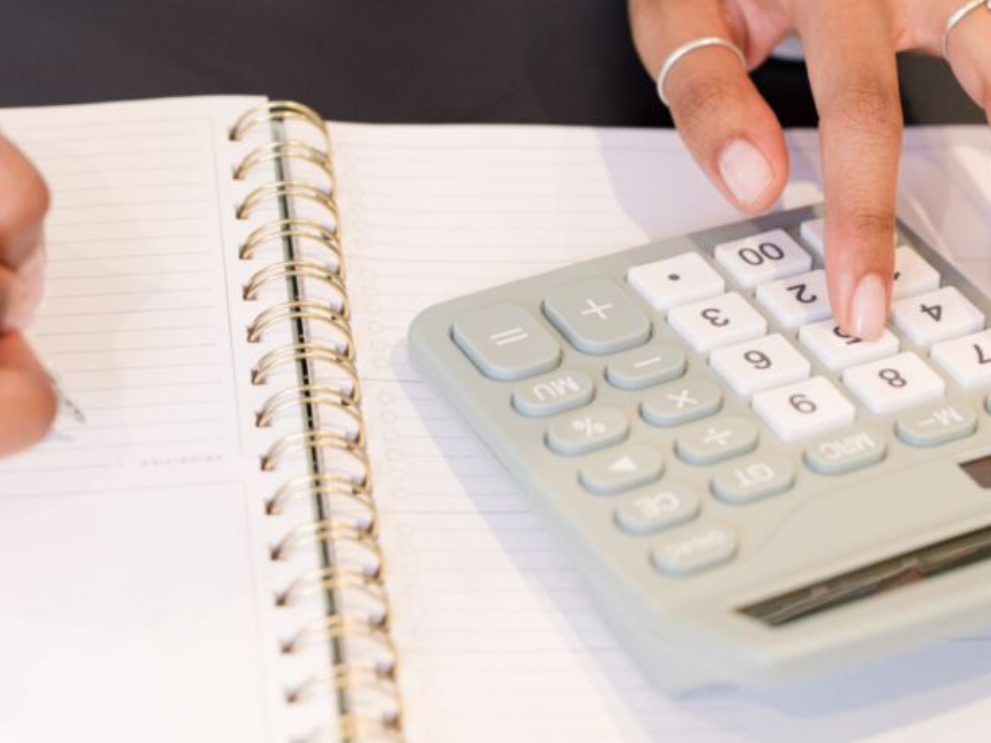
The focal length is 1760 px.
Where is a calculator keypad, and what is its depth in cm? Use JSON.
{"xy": [751, 370], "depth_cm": 33.2}
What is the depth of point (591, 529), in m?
0.304
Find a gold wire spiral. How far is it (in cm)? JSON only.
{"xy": [292, 234], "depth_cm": 35.7}
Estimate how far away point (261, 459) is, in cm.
32.4
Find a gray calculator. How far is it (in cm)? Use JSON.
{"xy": [802, 451], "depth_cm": 31.9}
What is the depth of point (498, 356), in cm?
33.2
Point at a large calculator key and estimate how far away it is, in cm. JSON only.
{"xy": [506, 343], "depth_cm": 33.5}
